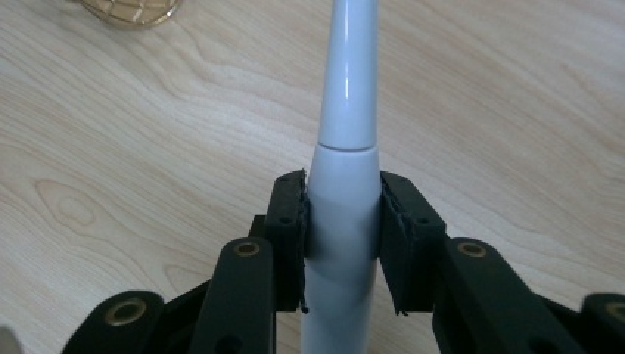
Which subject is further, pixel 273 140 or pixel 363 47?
pixel 273 140

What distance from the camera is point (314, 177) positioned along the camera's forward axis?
0.088 m

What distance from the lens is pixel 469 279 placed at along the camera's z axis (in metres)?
0.061

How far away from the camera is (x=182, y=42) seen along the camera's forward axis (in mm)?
204

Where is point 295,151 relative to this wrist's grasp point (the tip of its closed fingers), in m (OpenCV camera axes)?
(-0.019, -0.022, 0.078)

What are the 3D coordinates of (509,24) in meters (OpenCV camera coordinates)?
(0.121, -0.094, 0.195)

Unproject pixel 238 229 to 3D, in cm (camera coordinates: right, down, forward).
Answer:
(-4.3, 3.0, 18.5)

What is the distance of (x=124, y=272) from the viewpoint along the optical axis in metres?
0.184

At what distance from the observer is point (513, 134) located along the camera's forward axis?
0.186m

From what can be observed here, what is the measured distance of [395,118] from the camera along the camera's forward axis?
0.624ft

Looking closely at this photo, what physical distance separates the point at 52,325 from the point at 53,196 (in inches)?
2.91

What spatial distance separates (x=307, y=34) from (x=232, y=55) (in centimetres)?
4.9

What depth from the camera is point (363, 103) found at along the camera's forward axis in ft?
0.264

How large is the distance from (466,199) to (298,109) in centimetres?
11.0

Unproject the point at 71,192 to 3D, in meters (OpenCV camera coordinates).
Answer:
(-0.146, 0.010, 0.193)

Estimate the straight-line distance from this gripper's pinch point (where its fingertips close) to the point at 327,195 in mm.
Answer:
27

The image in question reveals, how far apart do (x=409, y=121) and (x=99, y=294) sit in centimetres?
20.6

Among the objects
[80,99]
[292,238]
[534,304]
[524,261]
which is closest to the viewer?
[534,304]

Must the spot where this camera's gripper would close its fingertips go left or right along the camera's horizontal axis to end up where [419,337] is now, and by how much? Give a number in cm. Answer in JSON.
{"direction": "right", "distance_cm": 4.9}

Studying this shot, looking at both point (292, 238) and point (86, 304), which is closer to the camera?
point (292, 238)

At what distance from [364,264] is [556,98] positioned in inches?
6.90

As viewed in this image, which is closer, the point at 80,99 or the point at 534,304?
the point at 534,304

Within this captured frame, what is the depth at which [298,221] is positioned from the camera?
3.11 inches

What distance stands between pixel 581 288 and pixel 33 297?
30.8 cm

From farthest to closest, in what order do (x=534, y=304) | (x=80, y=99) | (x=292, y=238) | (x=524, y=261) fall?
(x=80, y=99), (x=524, y=261), (x=292, y=238), (x=534, y=304)

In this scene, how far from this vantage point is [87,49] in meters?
0.206

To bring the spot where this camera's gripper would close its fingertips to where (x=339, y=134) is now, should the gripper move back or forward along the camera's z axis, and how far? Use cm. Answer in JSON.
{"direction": "back", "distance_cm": 3.1}
